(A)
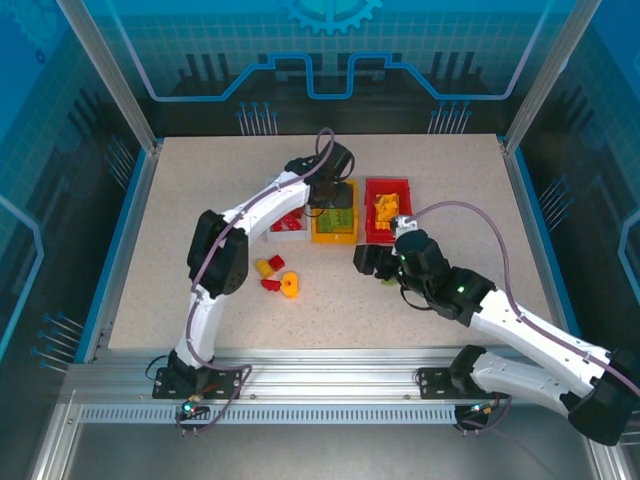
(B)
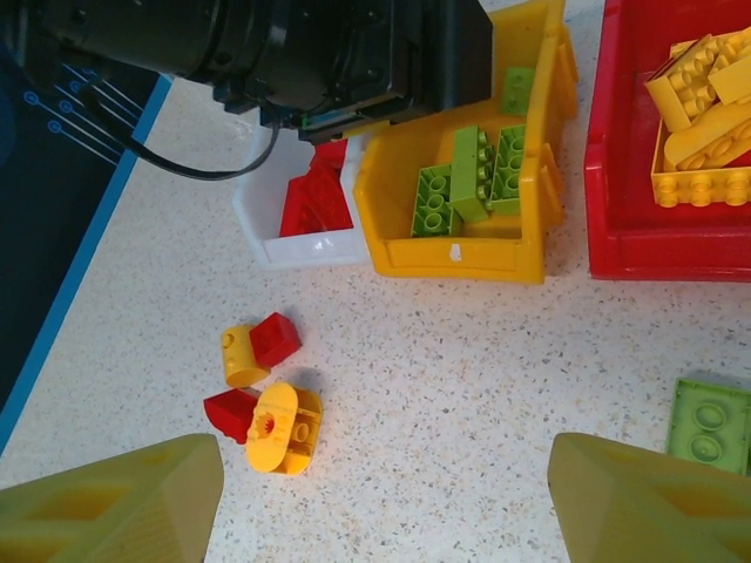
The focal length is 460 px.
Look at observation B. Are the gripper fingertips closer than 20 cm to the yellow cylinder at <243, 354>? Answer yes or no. no
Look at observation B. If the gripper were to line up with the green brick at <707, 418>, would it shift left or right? right
